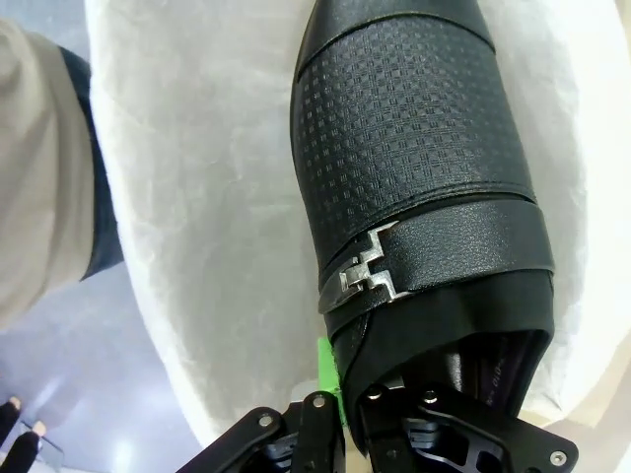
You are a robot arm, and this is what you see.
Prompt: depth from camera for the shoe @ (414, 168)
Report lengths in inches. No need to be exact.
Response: Roughly 4 inches.

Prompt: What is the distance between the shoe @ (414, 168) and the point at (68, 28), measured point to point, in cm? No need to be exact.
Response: I get 146 centimetres.

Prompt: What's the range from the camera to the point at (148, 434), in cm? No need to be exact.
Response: 140 centimetres.

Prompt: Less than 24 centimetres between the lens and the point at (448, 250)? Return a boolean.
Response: true

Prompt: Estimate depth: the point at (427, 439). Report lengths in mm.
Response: Roughly 97 millimetres.

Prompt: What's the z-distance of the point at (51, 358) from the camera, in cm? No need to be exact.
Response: 127 centimetres, roughly.

